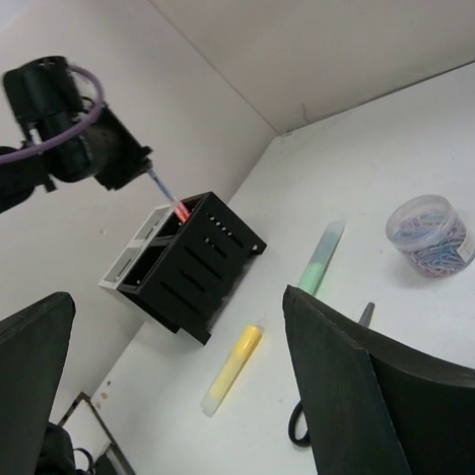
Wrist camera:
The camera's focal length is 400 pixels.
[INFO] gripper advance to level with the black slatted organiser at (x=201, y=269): 0.267 m.
